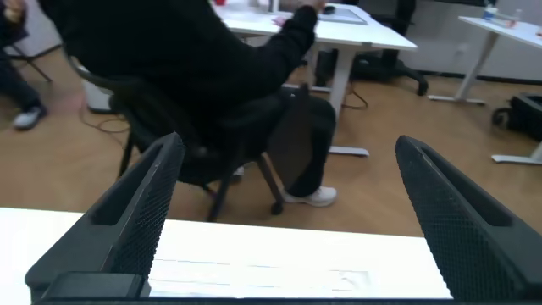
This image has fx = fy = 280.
The spot at [450, 50] is more remote from the camera than the seated person at pixel [212, 85] by 230 centimeters.
A straight line from the spot at [227, 167] to the seated person at pixel [212, 85] would be 28 centimeters long.
Measured from the camera, the farther of the spot at [285, 12] and the spot at [493, 135] is the spot at [493, 135].
The camera is separated from the spot at [34, 250] by 31 centimeters.
The distance from the spot at [77, 132] to the spot at [450, 50] is 351 centimeters.
From where the picture was taken, the spot at [365, 71] is about 269 centimeters away.
From the lens, the spot at [227, 167] is about 82 centimeters away.
